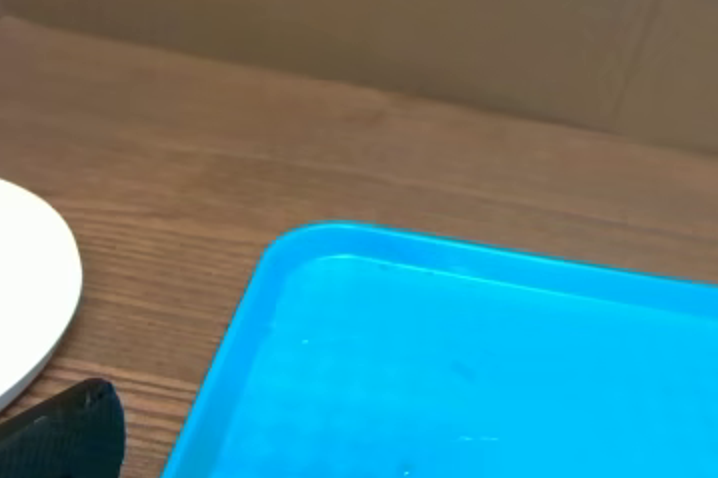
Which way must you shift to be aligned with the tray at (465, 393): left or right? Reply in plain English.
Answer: Relative to my fingers, the tray at (465, 393) is on my right.
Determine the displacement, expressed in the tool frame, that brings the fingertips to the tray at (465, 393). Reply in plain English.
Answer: The hand-frame displacement from the fingertips to the tray at (465, 393) is 1.2 centimetres right, 15.4 centimetres down and 16.5 centimetres forward.
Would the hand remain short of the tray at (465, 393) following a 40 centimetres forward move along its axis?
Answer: no
